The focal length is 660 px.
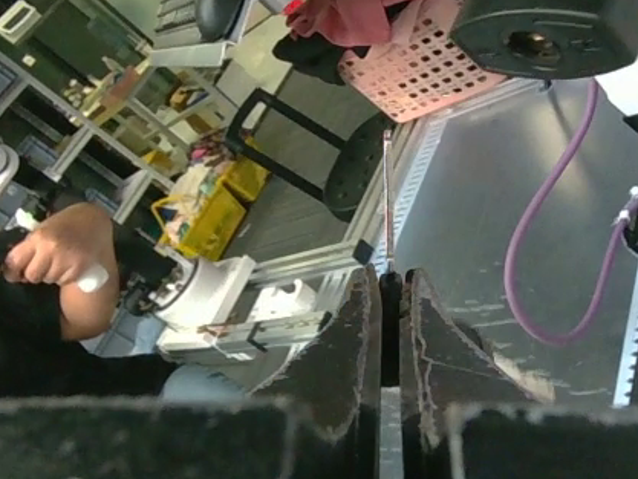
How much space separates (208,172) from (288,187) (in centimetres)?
55.8

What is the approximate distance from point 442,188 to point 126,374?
0.629m

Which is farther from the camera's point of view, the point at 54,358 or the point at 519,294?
the point at 54,358

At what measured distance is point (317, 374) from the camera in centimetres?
8.8

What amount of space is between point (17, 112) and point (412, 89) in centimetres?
312.6

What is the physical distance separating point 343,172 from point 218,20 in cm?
96.9

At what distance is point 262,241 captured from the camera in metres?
3.244

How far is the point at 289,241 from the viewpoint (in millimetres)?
3006

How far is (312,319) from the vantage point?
83.0 centimetres

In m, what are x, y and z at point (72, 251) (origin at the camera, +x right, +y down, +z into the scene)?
(-0.310, 0.014, 0.890)

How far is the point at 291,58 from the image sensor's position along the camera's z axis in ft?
3.068

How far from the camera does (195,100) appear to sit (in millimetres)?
4203

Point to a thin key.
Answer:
(389, 228)

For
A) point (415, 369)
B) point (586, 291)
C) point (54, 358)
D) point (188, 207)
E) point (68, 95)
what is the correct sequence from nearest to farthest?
point (415, 369)
point (586, 291)
point (54, 358)
point (188, 207)
point (68, 95)

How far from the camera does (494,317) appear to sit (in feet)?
2.018

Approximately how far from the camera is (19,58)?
408.2 centimetres

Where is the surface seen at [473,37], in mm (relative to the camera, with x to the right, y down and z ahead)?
(35, -46, 145)

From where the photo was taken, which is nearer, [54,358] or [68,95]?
[54,358]
